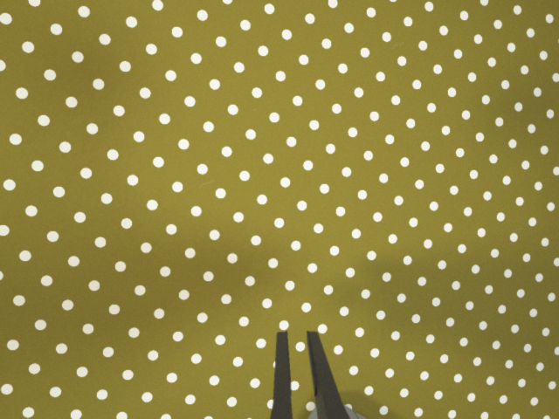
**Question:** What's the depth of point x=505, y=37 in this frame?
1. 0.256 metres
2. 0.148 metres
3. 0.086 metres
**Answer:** 1

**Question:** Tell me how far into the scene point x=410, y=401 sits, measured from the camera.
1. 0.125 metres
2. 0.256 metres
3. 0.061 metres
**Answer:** 2

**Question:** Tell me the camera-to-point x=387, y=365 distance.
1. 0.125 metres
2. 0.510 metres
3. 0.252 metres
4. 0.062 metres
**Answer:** 3

